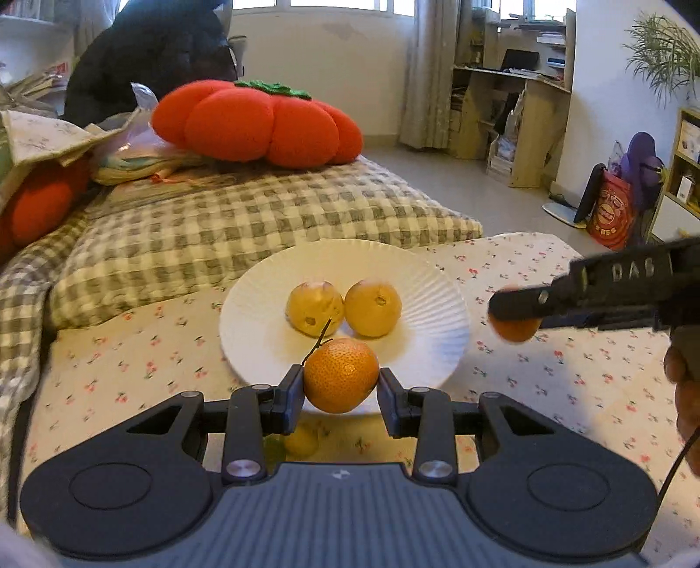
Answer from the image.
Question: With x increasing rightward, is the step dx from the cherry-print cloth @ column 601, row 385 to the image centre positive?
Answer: no

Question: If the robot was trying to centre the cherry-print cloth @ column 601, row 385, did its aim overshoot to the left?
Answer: yes

